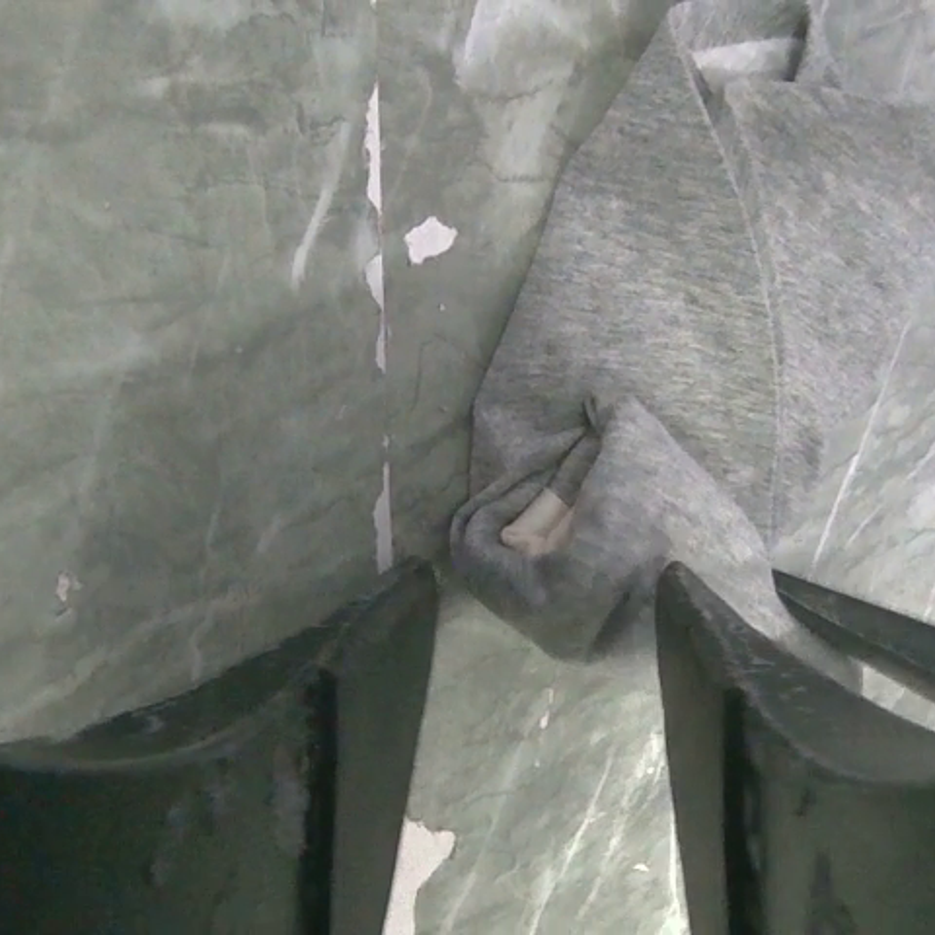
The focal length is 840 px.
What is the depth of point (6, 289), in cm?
10.2
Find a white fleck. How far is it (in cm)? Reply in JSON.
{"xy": [429, 238], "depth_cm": 13.3}
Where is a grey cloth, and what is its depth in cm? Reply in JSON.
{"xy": [750, 215], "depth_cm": 15.7}
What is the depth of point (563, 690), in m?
0.185
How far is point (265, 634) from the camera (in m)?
0.138
